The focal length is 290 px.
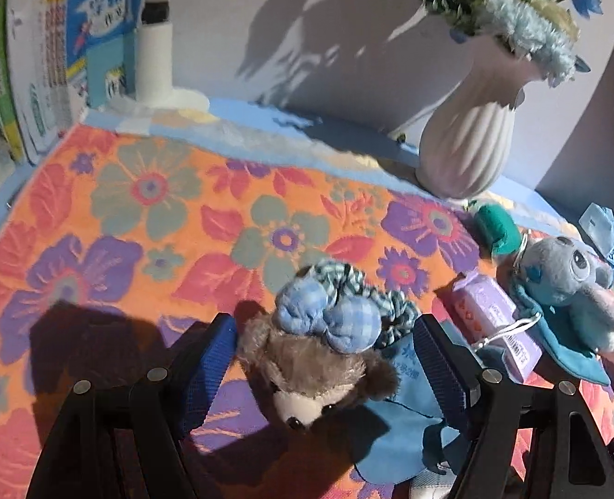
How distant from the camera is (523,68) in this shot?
148 mm

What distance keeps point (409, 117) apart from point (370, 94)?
6.3 centimetres

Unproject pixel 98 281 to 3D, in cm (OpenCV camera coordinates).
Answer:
(-12.4, 1.9, 13.5)

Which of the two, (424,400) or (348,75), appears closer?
(424,400)

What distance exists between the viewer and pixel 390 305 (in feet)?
0.466

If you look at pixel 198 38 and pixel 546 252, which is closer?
pixel 546 252

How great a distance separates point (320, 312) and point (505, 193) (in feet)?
1.218

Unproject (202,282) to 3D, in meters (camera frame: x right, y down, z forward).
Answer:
(-0.059, 0.019, 0.152)

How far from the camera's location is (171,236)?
0.168 meters

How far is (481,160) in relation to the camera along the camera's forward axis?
213 millimetres

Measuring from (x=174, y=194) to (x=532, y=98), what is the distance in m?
0.460

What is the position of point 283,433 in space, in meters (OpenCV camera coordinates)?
(-0.012, 0.083, 0.109)

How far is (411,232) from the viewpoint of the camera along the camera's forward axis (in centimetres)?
21.5

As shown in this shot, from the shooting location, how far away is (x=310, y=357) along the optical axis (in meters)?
0.100

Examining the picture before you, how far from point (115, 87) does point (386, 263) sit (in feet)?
1.303

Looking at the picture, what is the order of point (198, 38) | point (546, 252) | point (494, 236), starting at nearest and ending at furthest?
point (546, 252) → point (494, 236) → point (198, 38)

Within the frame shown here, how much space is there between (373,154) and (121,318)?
28.8 cm

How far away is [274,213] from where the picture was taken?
0.650 ft

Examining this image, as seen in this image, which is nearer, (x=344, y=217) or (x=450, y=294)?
(x=450, y=294)

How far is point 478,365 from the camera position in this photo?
7.2 cm

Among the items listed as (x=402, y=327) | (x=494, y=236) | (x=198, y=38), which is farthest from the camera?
(x=198, y=38)

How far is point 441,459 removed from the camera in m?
0.100

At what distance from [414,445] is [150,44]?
1.356ft
